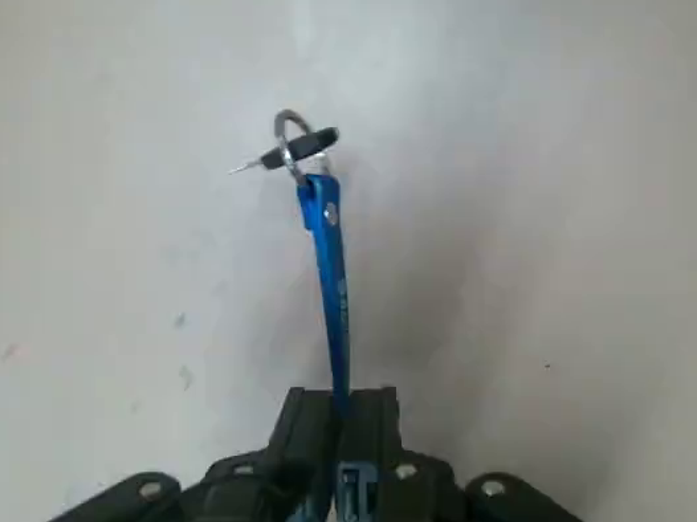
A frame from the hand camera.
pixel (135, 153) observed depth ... 28.8cm
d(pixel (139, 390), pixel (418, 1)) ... 27.4cm
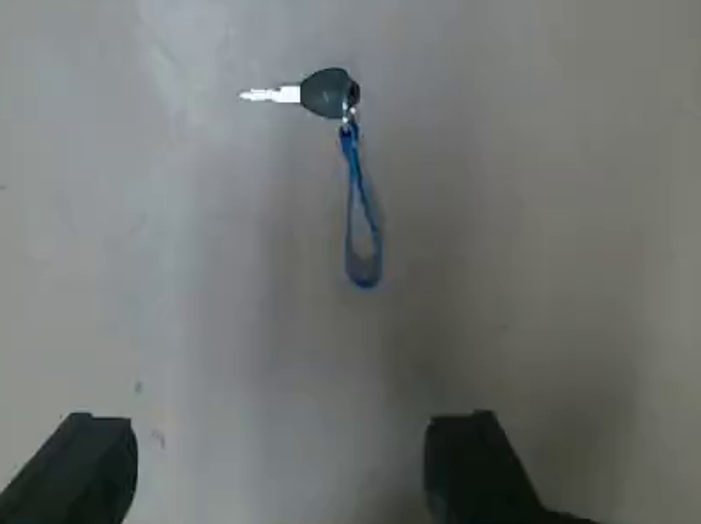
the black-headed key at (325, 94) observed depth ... 37.5cm
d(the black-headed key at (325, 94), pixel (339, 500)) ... 24.6cm
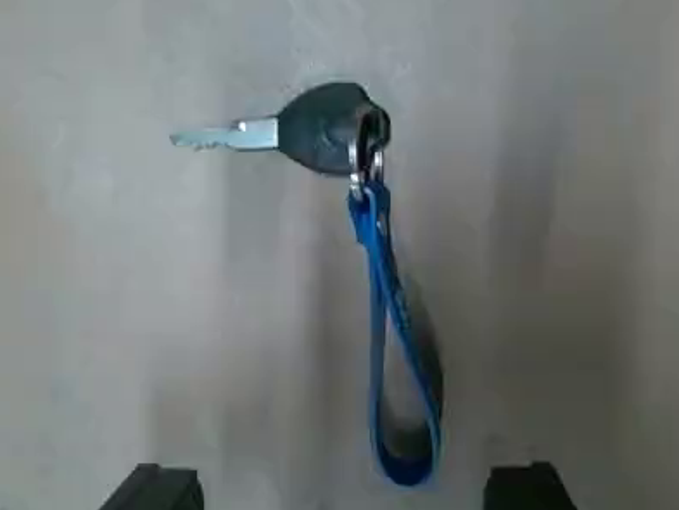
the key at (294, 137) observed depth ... 20.8cm
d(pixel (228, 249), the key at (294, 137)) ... 4.2cm
